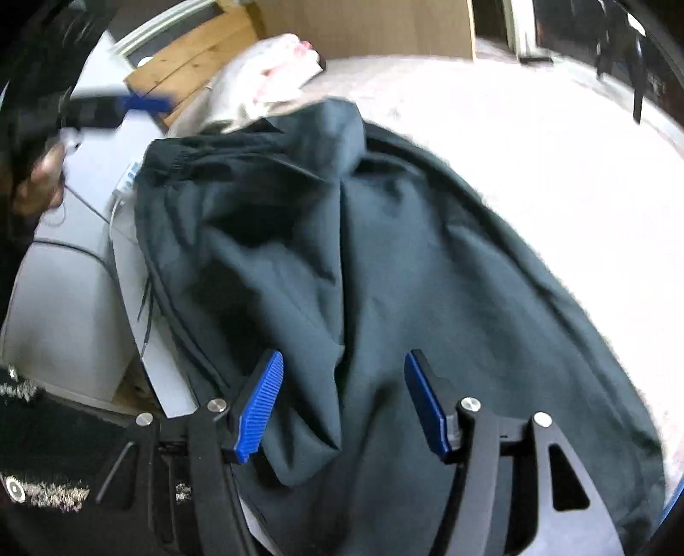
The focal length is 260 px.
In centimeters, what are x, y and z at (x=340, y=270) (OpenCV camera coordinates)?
(0.0, -0.9, 17.1)

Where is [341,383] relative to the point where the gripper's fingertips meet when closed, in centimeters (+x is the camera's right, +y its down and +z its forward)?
(-0.1, 2.3, 2.1)

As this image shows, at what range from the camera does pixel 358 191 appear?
0.19m

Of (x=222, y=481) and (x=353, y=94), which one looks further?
(x=353, y=94)

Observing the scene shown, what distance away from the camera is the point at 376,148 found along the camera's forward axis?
227 millimetres

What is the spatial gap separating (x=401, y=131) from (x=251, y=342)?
0.28 metres

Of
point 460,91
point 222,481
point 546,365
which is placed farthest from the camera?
point 460,91

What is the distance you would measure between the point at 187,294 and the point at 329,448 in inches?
6.85

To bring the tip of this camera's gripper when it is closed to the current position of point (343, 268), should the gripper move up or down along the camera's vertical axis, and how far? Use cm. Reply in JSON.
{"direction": "up", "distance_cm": 4.7}

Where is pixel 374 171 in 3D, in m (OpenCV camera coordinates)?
(0.030, -0.100, 0.216)

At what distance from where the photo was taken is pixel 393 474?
120 mm

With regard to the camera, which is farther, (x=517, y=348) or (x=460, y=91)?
(x=460, y=91)

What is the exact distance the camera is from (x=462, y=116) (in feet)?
0.83

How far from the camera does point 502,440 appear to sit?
0.185 feet

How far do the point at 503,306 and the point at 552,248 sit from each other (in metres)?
0.07

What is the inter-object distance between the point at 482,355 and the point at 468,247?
0.07 m

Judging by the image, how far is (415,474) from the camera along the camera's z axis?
11.6 cm

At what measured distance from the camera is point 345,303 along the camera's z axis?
6.64 inches

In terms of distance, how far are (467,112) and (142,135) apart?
0.76 meters

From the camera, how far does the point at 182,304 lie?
0.20m

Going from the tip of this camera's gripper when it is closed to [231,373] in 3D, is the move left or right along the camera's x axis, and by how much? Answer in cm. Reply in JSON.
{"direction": "left", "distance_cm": 8.1}

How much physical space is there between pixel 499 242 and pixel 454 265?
4.1 centimetres

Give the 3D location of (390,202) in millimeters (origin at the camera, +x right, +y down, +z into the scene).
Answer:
(38, -63, 193)

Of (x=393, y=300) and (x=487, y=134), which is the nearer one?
(x=393, y=300)

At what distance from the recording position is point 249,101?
0.34 m

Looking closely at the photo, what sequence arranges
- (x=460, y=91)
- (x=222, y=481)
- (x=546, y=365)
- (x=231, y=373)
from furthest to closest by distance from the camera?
(x=460, y=91) > (x=231, y=373) > (x=546, y=365) > (x=222, y=481)

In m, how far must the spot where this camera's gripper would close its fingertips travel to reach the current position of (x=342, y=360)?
0.03
